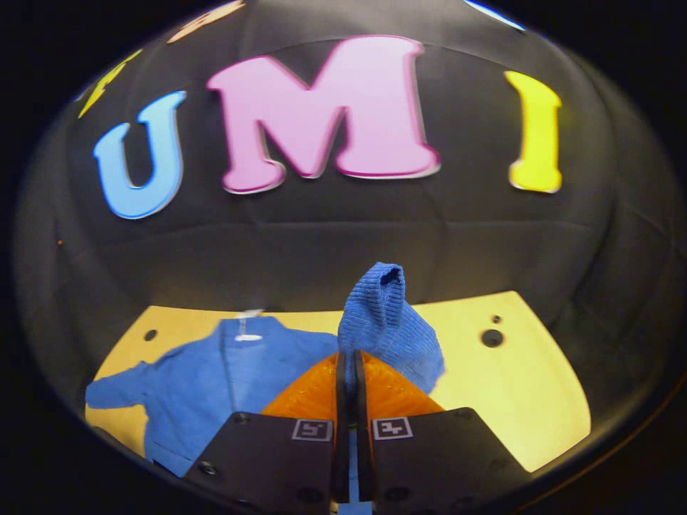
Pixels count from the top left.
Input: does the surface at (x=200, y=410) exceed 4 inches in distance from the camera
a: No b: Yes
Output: b: Yes
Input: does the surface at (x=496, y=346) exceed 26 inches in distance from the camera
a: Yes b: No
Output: b: No
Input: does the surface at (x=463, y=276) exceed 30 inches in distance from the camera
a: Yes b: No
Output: b: No
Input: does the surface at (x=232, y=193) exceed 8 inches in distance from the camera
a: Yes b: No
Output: a: Yes
